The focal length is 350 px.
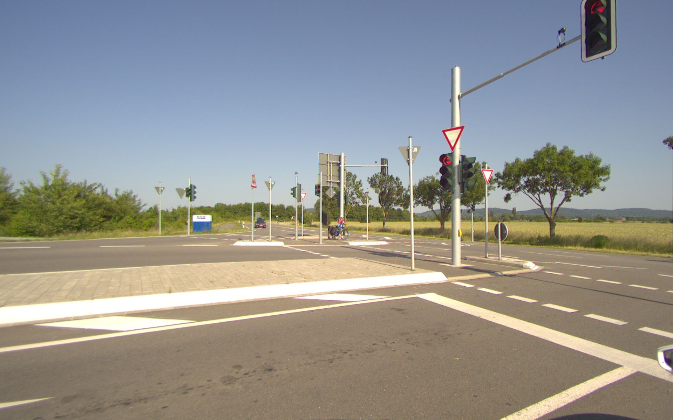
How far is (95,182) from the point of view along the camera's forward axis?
3356cm

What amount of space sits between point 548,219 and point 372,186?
94.5 feet

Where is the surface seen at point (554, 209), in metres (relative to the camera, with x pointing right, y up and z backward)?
(21.02, 0.32, -33.65)

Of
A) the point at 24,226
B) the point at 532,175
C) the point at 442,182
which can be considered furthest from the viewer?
the point at 532,175

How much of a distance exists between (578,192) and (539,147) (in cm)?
637

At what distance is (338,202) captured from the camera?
82.0 feet

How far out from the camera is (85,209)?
32.5 m

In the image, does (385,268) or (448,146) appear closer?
(385,268)

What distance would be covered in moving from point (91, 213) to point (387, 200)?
40.6m

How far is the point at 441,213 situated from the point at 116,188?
38.1 metres

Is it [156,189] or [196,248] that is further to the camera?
[156,189]

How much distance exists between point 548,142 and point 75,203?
4132 cm

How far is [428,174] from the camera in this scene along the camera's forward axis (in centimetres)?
4845

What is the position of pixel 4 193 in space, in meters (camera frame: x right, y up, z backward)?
(-28.79, 1.56, -29.68)

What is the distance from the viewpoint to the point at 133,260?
960 centimetres

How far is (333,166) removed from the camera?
2527 centimetres

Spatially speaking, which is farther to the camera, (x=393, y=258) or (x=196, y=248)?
(x=196, y=248)

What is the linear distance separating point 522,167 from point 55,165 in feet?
133

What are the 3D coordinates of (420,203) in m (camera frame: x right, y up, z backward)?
(12.39, 1.39, -52.35)

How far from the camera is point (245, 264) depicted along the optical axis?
8.70 metres

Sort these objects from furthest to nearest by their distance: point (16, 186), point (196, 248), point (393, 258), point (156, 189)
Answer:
point (16, 186) > point (156, 189) > point (196, 248) > point (393, 258)

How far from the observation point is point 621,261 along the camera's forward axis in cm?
1325

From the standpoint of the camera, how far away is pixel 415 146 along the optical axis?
28.5 ft
